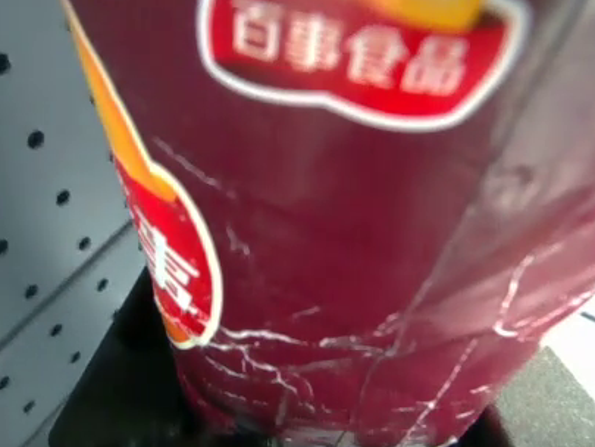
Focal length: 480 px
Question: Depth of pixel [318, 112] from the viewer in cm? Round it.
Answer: approx. 3cm

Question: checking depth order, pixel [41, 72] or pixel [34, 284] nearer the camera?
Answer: pixel [41, 72]

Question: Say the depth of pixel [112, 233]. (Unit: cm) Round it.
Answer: approx. 18cm

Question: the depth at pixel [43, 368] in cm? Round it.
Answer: approx. 17cm

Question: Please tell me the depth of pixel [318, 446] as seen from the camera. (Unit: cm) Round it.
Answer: approx. 7cm

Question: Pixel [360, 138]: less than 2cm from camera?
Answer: no

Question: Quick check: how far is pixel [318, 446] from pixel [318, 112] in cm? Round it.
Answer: approx. 5cm

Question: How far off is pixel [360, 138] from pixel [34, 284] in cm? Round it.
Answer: approx. 15cm

